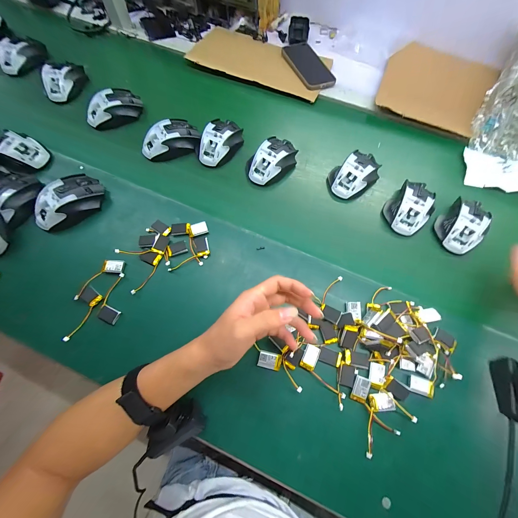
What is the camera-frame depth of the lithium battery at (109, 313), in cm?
35.0
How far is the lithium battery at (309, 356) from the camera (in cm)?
33.2
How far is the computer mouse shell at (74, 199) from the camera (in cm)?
39.8
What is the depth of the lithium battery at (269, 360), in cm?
33.0
